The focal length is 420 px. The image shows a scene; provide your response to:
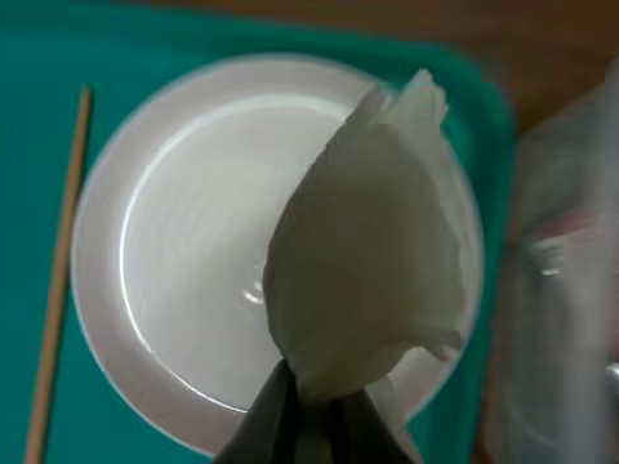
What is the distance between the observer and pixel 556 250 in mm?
164

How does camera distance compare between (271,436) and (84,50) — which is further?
(84,50)

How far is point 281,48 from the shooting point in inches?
7.41

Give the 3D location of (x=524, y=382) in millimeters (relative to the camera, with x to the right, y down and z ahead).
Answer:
(94, 66, 181)

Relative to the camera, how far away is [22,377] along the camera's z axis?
0.194 metres

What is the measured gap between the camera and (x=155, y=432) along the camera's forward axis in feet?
0.636

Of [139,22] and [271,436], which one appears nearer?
[271,436]

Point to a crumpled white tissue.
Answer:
(368, 259)

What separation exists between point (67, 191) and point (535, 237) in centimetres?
20.9

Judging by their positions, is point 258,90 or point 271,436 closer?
point 271,436

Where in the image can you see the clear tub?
(568, 259)

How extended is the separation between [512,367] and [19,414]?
22.7 cm

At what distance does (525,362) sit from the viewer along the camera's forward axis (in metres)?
0.180

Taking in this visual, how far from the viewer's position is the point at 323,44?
0.186m

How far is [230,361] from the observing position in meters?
0.187

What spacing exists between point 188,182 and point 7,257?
9.4 cm

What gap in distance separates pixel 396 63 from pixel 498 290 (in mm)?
110

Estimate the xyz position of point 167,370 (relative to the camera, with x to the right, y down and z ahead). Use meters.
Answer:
(-0.063, 0.061, 0.185)

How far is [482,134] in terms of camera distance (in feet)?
0.614
